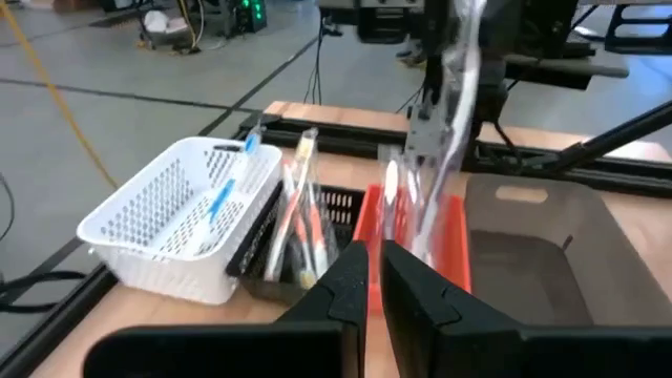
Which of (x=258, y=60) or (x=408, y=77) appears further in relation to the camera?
(x=258, y=60)

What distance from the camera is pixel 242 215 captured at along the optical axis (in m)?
0.332

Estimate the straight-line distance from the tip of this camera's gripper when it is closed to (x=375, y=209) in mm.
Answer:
297

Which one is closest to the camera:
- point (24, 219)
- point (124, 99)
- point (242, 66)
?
point (24, 219)

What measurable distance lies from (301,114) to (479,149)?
34.7 cm

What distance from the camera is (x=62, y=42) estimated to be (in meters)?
4.206

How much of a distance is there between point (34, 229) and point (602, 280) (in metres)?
2.236

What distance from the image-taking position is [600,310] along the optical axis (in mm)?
327

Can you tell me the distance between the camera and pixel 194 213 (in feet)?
1.499

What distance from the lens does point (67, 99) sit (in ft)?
9.634

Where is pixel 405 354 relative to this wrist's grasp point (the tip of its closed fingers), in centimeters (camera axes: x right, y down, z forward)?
(0.5, 1.8, -3.2)

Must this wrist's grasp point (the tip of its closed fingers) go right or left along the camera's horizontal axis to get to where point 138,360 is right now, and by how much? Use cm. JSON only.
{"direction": "left", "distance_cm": 3.2}

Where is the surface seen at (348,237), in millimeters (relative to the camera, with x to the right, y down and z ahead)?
(11, 56, 418)

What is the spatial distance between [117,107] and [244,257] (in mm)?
3124

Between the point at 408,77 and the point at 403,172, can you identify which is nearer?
the point at 403,172

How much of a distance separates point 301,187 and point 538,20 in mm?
277

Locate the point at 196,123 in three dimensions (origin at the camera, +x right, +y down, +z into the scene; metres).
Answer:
(-1.079, -0.524, 2.574)

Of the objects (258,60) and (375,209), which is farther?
(258,60)

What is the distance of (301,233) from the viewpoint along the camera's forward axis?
1.252 ft

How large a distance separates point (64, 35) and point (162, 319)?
228.54 inches

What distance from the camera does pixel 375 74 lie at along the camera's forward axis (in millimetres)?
3282

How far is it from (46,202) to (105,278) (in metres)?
2.001

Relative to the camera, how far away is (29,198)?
186.3 cm

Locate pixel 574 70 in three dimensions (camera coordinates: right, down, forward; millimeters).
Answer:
(510, -262, 726)

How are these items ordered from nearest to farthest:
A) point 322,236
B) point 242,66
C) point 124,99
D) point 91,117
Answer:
point 322,236
point 91,117
point 124,99
point 242,66

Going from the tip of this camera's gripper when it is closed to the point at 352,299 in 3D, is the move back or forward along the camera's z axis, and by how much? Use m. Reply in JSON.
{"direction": "back", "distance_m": 0.042}

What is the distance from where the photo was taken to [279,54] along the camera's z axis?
12.537ft
